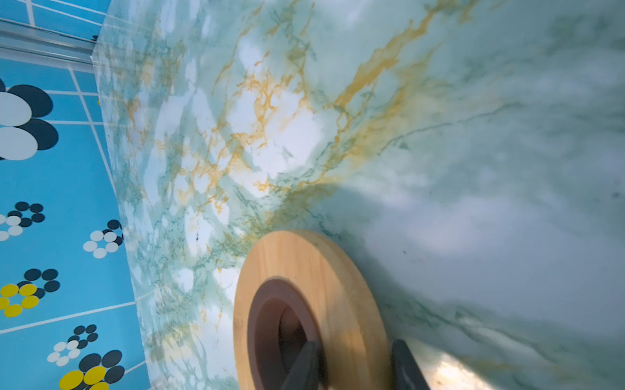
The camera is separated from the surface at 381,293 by 107 millimetres.
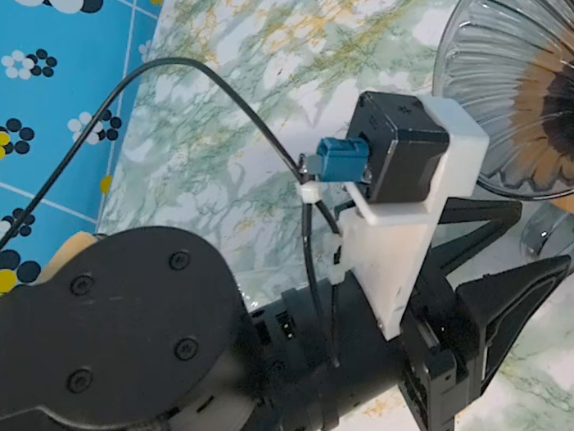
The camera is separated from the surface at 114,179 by 861 millimetres.
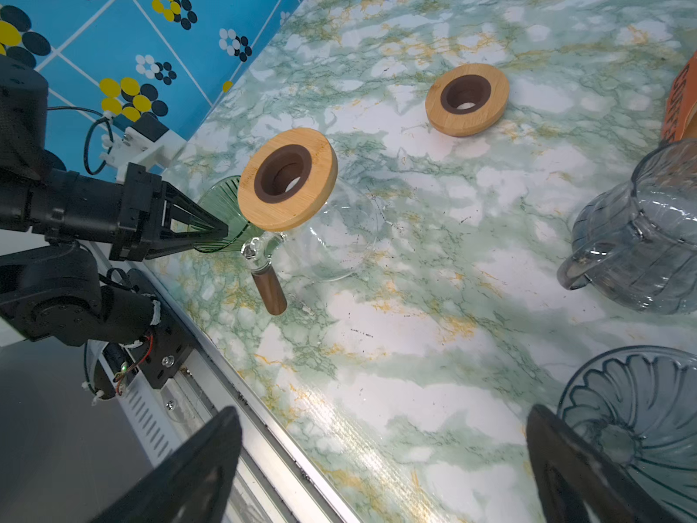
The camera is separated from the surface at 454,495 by 235 millimetres.
